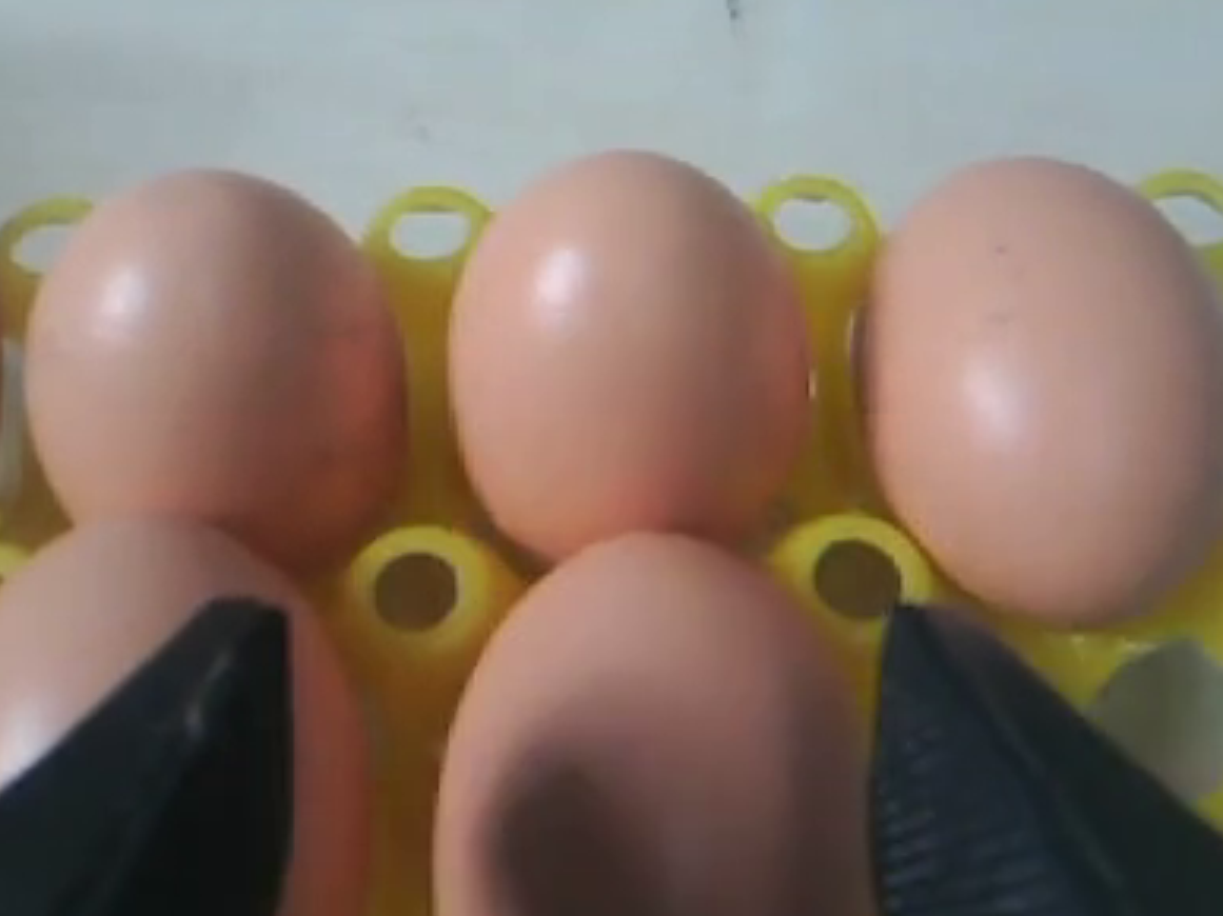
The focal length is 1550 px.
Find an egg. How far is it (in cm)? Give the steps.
Position in the image: (1057, 386)
Edges: (1055, 162), (1055, 623)
Size in the image = 623 - 162 = 461 px
Real size ≈ 5.1 cm
Distance from the camera = focal length × real size / size in the image = 1550 × 5.1 / 461 = 17.1 cm
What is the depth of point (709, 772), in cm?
13.3
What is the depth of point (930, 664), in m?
0.105
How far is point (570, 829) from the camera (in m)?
0.132
